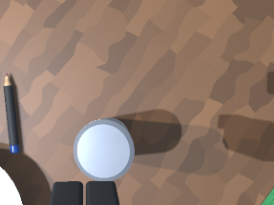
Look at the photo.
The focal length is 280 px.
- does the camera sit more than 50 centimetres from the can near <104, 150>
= No.
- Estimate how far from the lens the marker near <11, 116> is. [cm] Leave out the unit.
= 35.4
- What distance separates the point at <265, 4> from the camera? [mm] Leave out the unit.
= 394
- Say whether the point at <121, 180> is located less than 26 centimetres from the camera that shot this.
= No.
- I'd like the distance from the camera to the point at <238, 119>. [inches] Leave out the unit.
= 15.2
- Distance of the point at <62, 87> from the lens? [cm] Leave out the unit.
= 37.2
